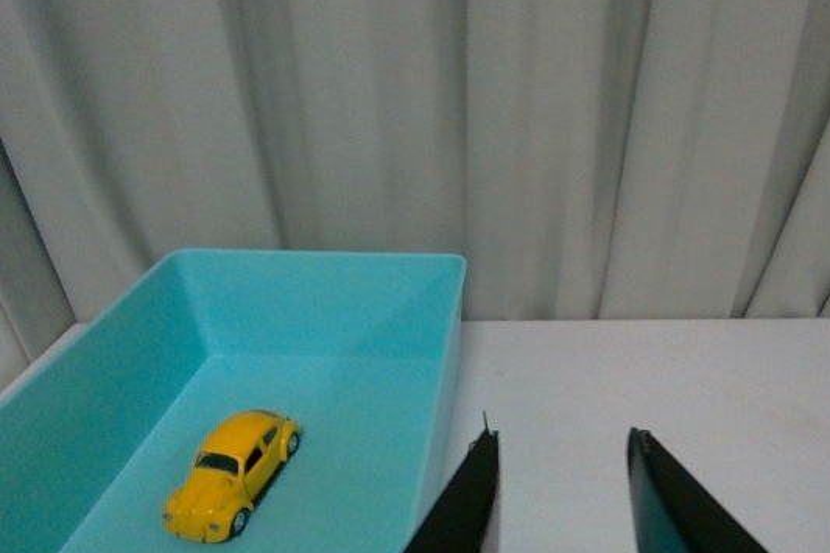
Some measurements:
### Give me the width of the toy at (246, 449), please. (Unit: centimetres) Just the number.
4.7

